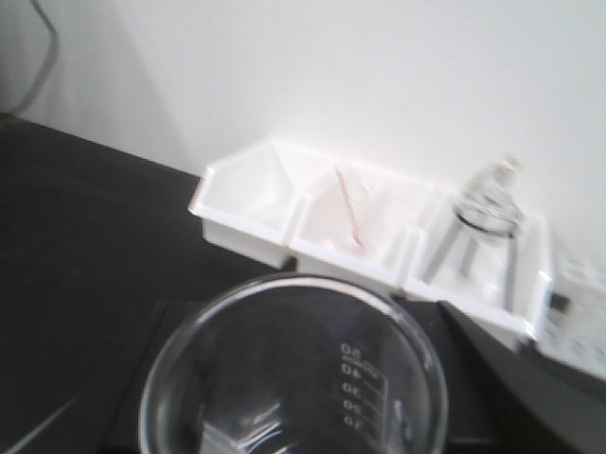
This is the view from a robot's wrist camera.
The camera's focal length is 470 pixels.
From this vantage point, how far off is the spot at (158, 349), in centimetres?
9.2cm.
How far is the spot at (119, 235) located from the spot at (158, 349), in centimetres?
65.3cm.
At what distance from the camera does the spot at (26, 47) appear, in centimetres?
101.9cm.
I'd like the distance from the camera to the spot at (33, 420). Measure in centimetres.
40.5cm.
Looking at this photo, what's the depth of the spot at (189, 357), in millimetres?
94mm.
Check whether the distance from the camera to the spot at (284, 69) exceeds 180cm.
No.
